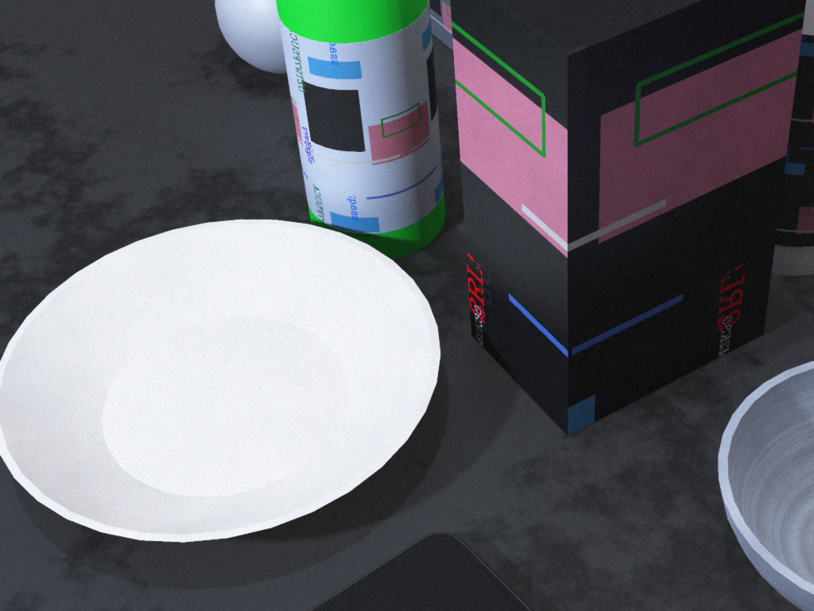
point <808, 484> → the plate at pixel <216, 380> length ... 218 millimetres
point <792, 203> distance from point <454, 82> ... 201 millimetres
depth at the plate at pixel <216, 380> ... 540 millimetres
